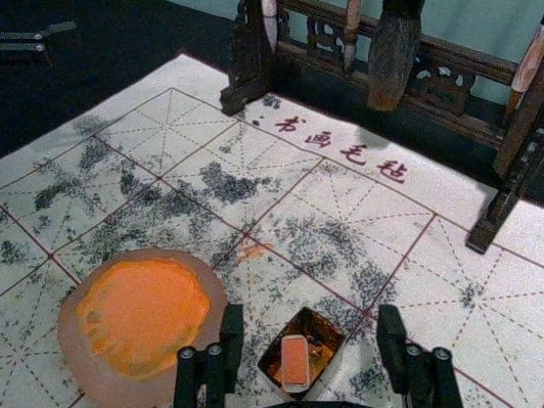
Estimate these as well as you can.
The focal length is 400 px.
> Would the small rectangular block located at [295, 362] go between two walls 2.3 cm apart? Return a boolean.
true
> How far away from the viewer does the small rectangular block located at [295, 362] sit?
15.8 cm
